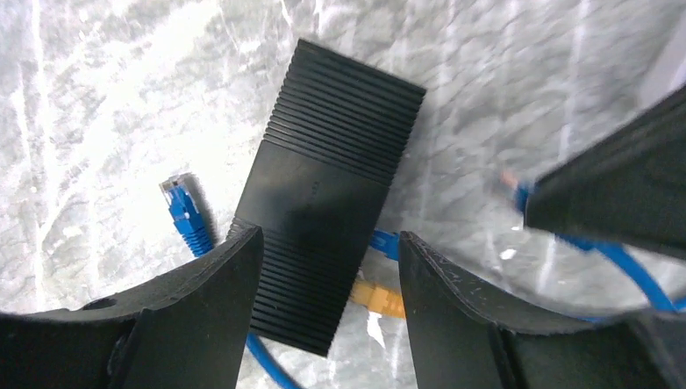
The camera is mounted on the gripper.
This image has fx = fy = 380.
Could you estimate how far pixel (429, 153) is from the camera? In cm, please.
20.9
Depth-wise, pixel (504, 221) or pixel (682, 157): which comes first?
pixel (682, 157)
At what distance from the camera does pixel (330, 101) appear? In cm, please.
17.8
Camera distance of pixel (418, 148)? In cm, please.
20.9
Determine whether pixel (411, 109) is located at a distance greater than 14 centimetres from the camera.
Yep
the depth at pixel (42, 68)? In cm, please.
19.5
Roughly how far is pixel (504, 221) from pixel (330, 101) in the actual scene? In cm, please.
12.1
